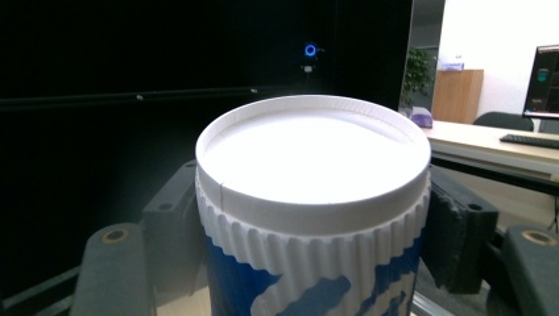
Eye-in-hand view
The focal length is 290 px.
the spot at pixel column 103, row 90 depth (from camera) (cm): 111.1
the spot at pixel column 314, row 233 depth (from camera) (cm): 5.7
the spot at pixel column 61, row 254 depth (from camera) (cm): 117.6
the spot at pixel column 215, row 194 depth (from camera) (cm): 6.4
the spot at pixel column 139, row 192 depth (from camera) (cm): 128.3
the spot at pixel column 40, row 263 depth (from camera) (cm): 114.5
